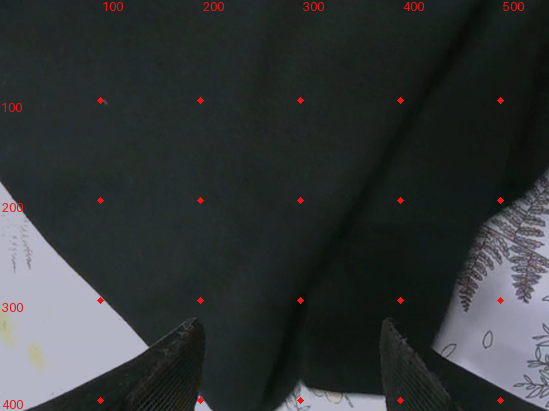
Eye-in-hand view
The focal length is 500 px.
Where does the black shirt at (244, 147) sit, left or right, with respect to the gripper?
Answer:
Left
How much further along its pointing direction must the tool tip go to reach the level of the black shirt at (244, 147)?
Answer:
81 mm
